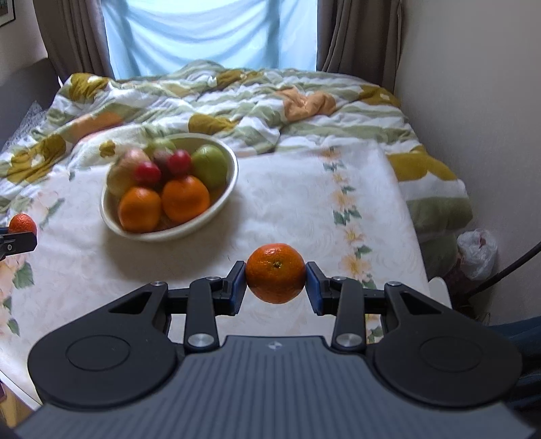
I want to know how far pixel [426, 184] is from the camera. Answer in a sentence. It's roughly 0.459m from the lens.
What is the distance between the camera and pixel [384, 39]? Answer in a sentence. It's roughly 0.977m from the lens.
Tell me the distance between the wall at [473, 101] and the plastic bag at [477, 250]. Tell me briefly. 0.457m or so.
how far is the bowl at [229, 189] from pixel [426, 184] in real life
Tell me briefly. ~0.413m
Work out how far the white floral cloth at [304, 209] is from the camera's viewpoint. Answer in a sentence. I'd estimate 0.305m.
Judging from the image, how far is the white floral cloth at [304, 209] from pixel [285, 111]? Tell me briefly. Around 0.550m.
